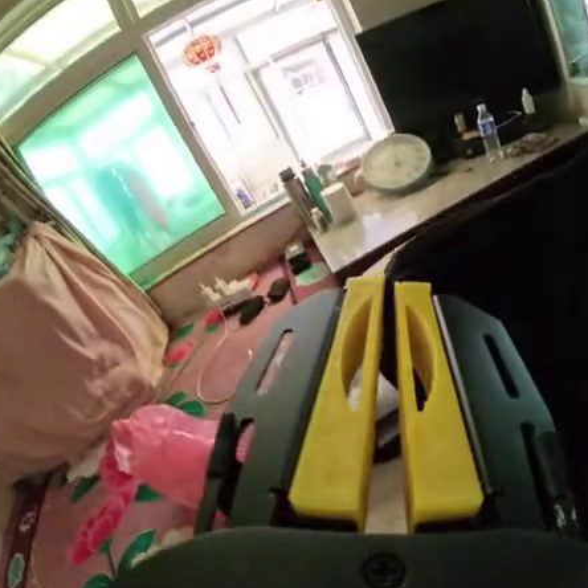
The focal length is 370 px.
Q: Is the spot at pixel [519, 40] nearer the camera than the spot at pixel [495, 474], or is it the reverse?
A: The spot at pixel [495, 474] is closest.
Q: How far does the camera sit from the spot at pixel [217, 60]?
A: The camera is 1.64 metres from the spot at pixel [217, 60].
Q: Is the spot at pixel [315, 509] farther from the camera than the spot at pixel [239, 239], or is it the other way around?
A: The spot at pixel [239, 239] lies farther out.
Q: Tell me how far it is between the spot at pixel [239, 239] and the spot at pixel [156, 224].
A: About 0.47 metres.
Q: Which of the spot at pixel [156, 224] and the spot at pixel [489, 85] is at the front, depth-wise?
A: The spot at pixel [489, 85] is the nearer one.
